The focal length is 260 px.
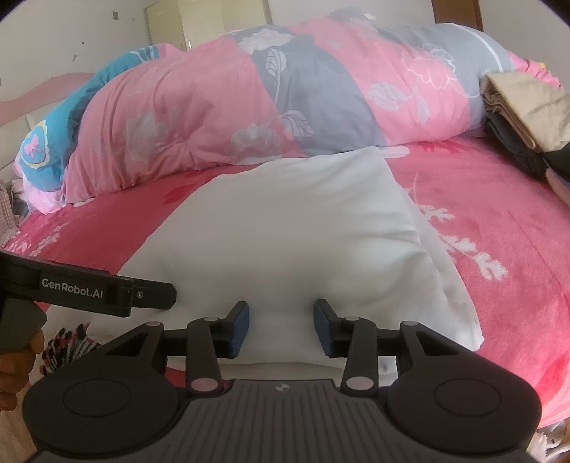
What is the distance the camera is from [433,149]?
0.408 meters

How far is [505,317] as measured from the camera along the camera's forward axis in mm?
125

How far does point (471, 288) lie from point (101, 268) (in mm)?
359

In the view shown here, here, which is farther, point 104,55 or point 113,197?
point 104,55

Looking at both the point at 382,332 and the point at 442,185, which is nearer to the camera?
the point at 382,332

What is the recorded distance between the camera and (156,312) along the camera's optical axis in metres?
0.156

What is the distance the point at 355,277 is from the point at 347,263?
1.1cm

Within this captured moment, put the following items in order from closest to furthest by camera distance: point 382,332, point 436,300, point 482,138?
point 382,332 → point 436,300 → point 482,138

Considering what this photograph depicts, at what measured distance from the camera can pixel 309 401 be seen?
0.171 ft

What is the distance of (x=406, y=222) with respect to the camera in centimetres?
18.8

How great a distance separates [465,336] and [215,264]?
15.7 cm

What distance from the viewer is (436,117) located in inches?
14.20

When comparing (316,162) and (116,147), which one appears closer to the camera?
(316,162)

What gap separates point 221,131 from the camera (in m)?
0.403

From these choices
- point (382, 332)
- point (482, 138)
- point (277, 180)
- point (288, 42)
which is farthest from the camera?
point (482, 138)

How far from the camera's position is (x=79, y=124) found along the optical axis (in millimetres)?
381

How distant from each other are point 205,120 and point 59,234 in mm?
355

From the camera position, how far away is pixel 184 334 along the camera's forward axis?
0.277ft

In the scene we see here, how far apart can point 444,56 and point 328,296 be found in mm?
476

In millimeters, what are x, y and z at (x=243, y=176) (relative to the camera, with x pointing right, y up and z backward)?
(-50, 85, -321)

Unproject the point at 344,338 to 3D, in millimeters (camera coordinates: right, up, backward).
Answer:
(22, -34, -91)

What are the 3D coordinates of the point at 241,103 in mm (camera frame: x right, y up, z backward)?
(-66, 221, -371)

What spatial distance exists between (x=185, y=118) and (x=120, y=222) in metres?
0.203
